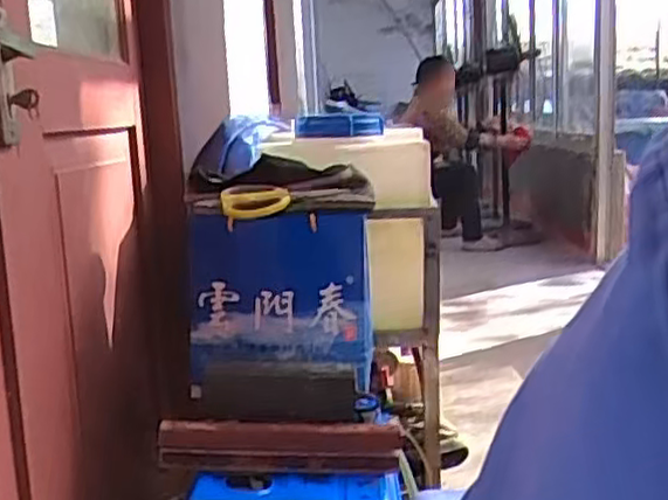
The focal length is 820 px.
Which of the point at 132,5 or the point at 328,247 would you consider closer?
the point at 328,247

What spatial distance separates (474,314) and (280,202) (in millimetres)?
1833

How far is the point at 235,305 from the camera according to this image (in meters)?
1.16

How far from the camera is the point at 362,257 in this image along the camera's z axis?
1157 mm

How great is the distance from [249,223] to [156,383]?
0.33 m

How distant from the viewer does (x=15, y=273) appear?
3.277 ft

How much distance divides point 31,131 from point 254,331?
42.3cm

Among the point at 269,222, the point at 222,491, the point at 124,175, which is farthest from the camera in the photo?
the point at 124,175

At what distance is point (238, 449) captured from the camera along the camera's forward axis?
1053 mm

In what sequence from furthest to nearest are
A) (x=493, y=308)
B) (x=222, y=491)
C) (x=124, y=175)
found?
(x=493, y=308), (x=124, y=175), (x=222, y=491)

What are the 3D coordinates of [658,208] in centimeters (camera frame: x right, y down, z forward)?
(7.4, -1.0, 18.9)

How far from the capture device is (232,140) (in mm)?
1433

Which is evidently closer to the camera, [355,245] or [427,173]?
[355,245]

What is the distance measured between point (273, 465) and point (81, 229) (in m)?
0.42

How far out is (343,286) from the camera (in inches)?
45.67

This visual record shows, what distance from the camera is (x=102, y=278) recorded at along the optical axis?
47.13 inches

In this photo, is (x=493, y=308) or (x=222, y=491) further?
(x=493, y=308)

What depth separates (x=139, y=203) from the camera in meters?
1.47

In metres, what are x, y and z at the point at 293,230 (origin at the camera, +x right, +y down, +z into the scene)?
(-0.057, -0.027, 1.132)

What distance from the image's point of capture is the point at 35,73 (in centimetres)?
105.9

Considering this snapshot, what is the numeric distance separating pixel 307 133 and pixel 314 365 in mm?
494

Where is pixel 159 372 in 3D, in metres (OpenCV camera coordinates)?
(-0.272, 0.191, 1.276)

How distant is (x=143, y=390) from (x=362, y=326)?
14.20 inches
